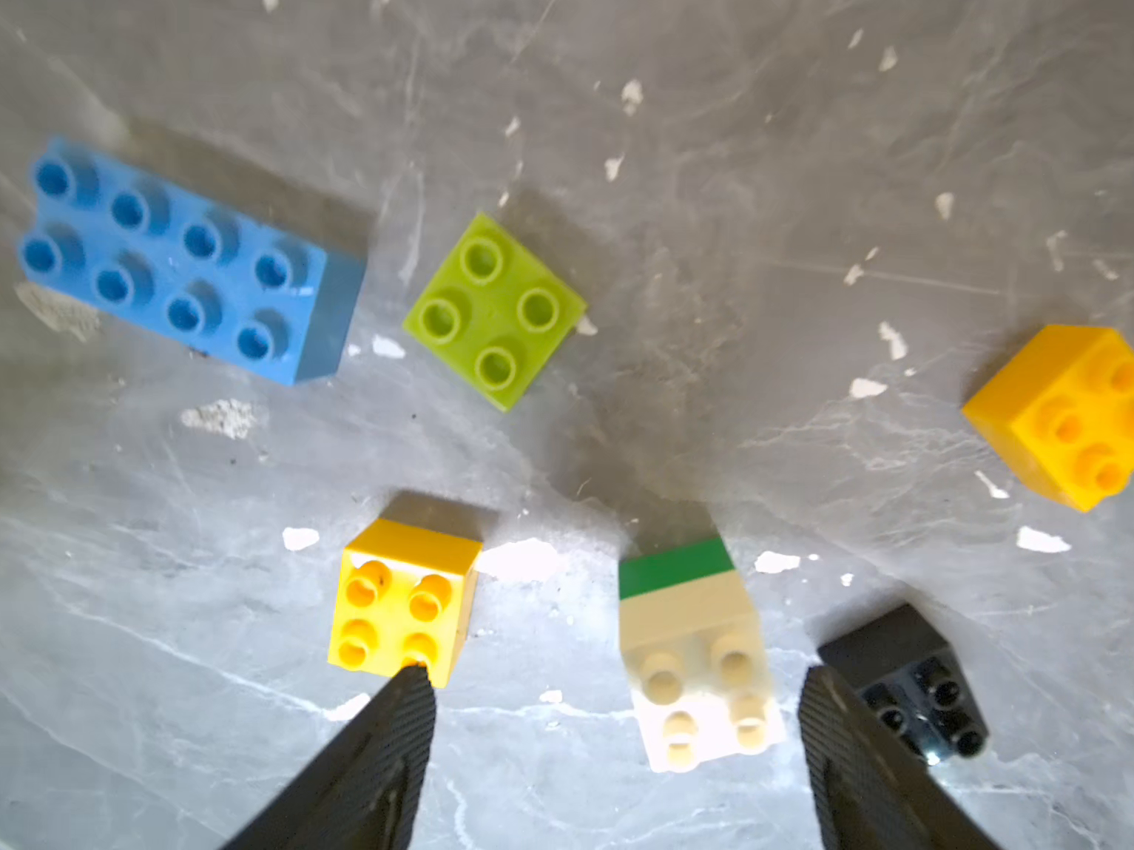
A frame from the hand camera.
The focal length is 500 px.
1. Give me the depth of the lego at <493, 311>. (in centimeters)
11.8
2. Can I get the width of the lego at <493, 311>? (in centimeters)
3.2
